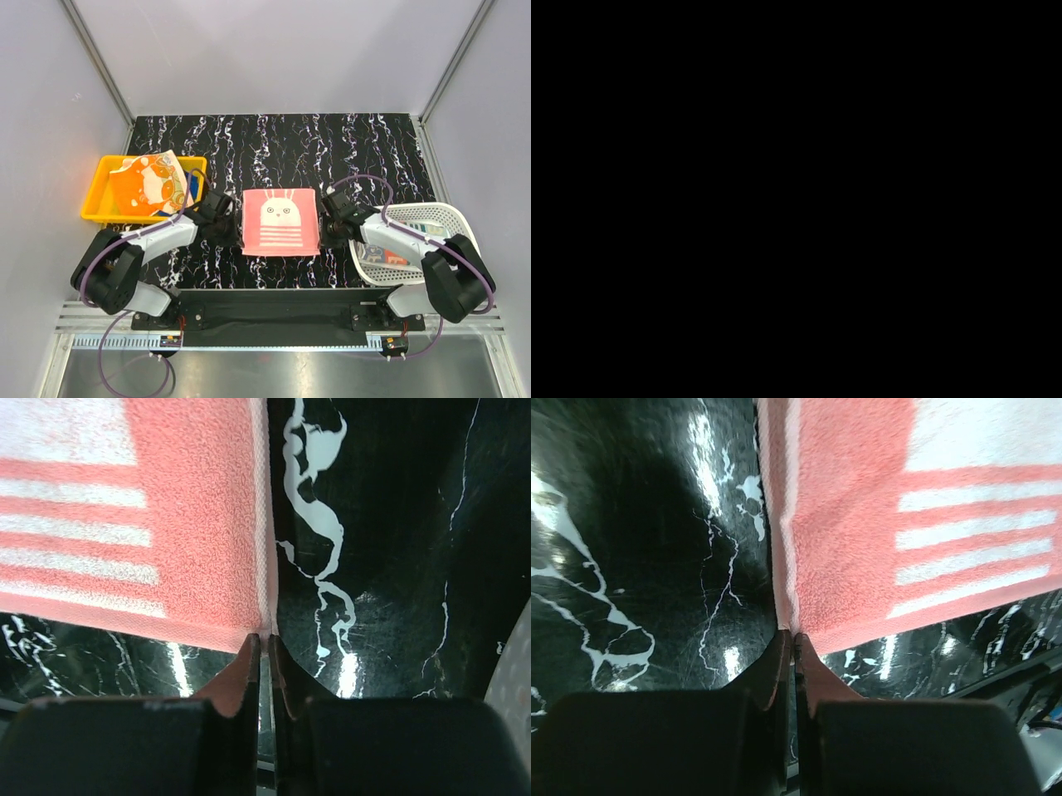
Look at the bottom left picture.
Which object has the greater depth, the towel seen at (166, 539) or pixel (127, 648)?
pixel (127, 648)
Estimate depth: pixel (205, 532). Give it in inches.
roughly 5.7 inches
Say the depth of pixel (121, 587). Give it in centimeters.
roughly 16.9 centimeters
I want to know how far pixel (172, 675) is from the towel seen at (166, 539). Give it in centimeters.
roughly 10.1 centimeters
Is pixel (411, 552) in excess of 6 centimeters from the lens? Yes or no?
yes
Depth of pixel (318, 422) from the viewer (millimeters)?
roughly 118 millimeters
